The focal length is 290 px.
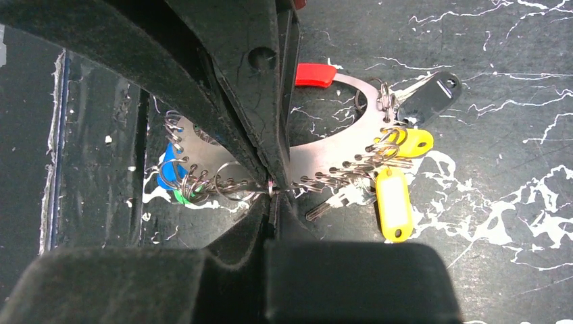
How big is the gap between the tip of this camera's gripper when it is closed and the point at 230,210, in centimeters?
6.6

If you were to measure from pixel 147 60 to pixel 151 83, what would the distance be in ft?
0.034

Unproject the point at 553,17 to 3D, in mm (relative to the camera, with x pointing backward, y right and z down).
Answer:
(-186, 170, -94)

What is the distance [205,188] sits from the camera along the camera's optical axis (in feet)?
0.550

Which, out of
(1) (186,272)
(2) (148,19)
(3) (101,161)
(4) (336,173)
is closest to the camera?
(1) (186,272)

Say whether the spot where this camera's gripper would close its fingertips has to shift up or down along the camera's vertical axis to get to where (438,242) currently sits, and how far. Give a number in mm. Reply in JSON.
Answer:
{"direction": "down", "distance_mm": 33}

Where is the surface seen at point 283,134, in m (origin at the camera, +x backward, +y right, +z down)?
(-0.133, -0.002, -0.014)

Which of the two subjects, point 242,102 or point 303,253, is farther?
point 242,102

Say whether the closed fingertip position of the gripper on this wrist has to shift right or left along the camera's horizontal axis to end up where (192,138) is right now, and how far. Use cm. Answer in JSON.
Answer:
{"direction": "left", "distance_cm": 4.4}

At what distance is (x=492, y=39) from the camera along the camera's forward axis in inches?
7.45

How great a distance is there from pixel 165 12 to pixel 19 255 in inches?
9.97

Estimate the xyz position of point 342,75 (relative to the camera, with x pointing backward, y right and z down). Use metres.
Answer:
(-0.196, 0.037, -0.060)

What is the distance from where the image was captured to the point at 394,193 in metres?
0.184

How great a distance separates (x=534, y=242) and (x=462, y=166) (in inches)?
2.51

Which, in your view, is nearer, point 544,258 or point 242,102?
point 242,102

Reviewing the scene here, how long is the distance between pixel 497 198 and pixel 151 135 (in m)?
0.240

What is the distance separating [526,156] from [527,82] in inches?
1.90

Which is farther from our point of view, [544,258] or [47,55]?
[47,55]

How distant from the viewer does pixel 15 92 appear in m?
0.228

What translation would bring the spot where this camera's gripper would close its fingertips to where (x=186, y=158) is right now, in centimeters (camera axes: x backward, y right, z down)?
(-1.1, -4.7, -2.1)

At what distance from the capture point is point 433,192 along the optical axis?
0.190 metres

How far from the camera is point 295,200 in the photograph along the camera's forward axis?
0.200m

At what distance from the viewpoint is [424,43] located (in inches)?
7.65

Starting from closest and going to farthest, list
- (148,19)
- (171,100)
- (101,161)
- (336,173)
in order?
(148,19), (171,100), (336,173), (101,161)

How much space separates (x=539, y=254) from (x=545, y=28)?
0.143 m

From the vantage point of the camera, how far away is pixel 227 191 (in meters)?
0.165

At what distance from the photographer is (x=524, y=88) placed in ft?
0.610
